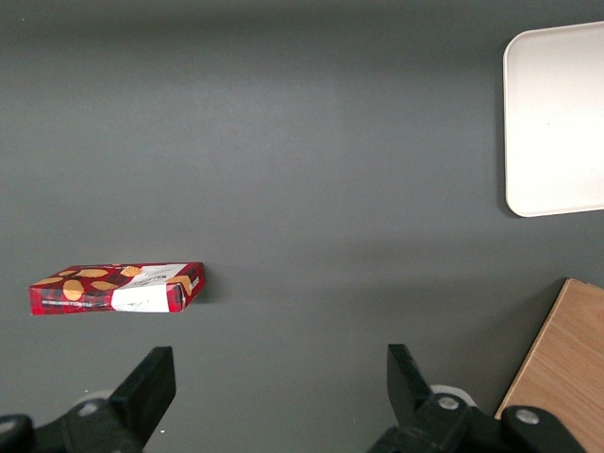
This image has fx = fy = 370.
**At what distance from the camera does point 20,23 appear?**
That's 52.2 cm.

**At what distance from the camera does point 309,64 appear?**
That's 52.5 cm.

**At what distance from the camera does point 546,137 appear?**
That's 53.7 cm.

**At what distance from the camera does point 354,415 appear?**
That's 61.5 cm.

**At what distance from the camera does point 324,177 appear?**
That's 55.0 cm.

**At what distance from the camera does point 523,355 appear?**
That's 58.9 cm.

